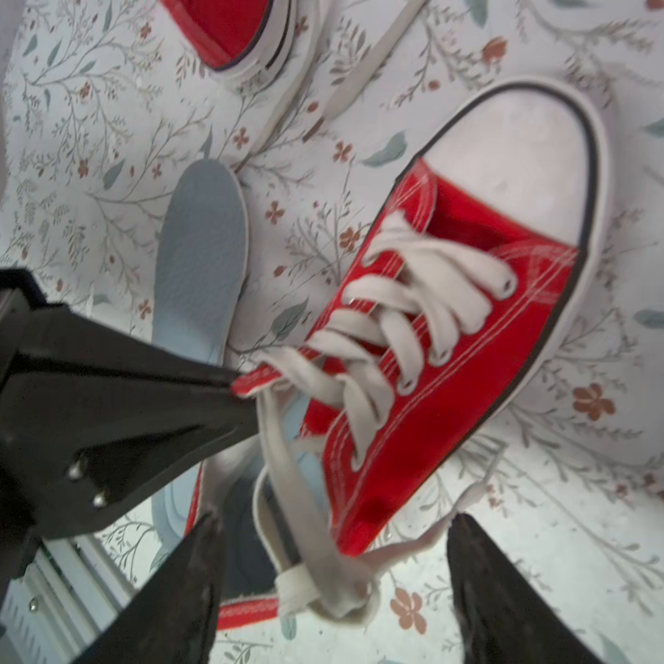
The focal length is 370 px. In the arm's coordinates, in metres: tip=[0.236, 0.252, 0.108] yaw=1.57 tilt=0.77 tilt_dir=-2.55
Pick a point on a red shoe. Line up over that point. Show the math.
Red shoe: at (442, 323)
Going straight down, the gripper lands at: (401, 491)
Gap right in the picture ~ 0.019 m
Gap up in the picture ~ 0.055 m
Picture right, in the arm's axes = (cos(yaw), sin(yaw)) = (cos(1.57), sin(1.57)) = (0.001, 1.000)
Picture up, in the arm's axes = (-sin(yaw), cos(yaw)) = (-1.000, 0.001)
Move = gap right * picture right + gap up * picture up = 0.019 * (0.001, 1.000) + 0.055 * (-1.000, 0.001) = (-0.055, 0.019) m
Goal = tip + move = (0.236, 0.252) + (-0.055, 0.019) = (0.181, 0.271) m
Length of the move = sqrt((-0.055)**2 + 0.019**2) = 0.058 m
Lined up to begin with (within 0.02 m)? 0.058 >= 0.02, so no
